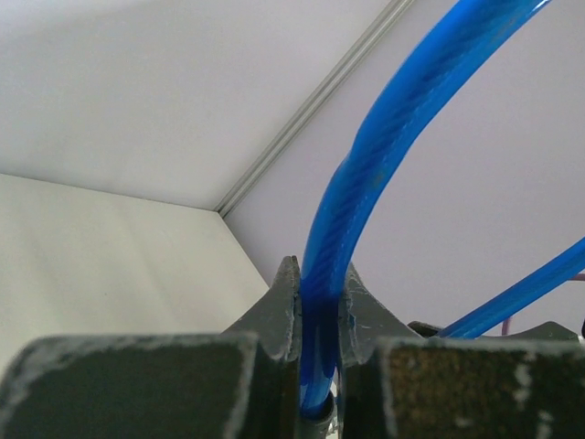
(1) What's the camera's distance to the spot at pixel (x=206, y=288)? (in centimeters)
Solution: It's about 78cm away.
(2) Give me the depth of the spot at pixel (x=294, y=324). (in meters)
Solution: Its depth is about 0.09m.
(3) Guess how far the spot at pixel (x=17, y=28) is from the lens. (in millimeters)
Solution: Roughly 535mm.
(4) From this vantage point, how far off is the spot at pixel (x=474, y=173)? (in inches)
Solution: 30in, roughly.
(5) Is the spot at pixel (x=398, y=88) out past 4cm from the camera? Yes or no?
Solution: yes
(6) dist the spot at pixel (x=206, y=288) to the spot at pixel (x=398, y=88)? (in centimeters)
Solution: That's roughly 75cm.
